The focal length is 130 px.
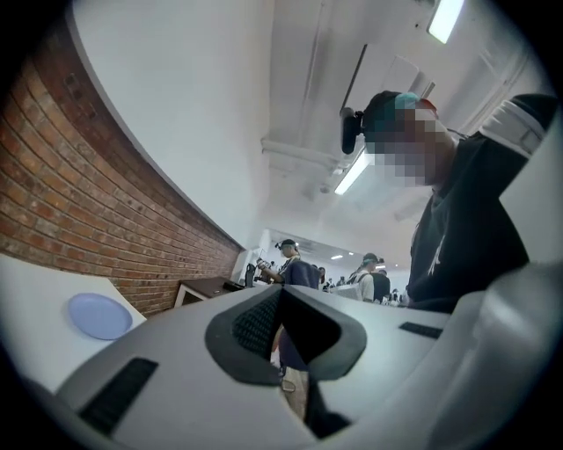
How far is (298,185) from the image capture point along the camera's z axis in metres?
3.066

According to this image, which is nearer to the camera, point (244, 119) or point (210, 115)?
point (210, 115)

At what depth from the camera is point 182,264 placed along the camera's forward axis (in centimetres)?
107.9

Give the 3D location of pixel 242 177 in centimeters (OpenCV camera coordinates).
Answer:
(-50.7, -56.8, 161.3)

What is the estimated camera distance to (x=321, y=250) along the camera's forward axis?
12.402 feet

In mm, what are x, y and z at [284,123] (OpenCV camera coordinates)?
(39, -1513, 1754)

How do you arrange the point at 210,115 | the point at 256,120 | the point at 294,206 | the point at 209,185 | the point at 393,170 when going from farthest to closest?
the point at 294,206 > the point at 393,170 > the point at 256,120 > the point at 209,185 > the point at 210,115

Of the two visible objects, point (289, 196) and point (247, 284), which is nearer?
point (247, 284)

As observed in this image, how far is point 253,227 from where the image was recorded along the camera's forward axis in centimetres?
307.7

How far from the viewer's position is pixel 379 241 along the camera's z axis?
3.317 meters

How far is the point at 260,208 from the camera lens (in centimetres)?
323.5

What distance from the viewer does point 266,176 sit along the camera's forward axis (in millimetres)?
2676

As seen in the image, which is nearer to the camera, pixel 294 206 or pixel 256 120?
pixel 256 120

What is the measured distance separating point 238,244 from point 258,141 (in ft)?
5.982

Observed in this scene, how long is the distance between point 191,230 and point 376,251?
4.241m

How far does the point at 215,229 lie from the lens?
1603 millimetres

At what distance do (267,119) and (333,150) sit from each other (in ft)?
3.803

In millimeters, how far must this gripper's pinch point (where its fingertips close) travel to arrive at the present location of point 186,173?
940

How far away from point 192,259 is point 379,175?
11.058 feet

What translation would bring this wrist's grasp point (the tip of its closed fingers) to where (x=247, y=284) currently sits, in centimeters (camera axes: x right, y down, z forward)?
(-69.3, 118.8, 234.9)

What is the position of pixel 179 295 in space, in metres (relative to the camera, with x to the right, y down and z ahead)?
(-1.013, 0.732, 1.026)

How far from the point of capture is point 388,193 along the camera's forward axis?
259.7cm

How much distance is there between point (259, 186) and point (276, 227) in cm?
128.8

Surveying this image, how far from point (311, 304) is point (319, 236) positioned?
3.467 meters

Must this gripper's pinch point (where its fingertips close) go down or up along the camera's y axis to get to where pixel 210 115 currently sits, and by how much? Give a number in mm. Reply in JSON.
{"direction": "up", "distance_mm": 775}

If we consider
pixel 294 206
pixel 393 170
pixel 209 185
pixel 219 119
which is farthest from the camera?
pixel 294 206

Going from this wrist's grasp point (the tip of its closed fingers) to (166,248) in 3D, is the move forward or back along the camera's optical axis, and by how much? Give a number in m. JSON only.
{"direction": "forward", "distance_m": 0.738}
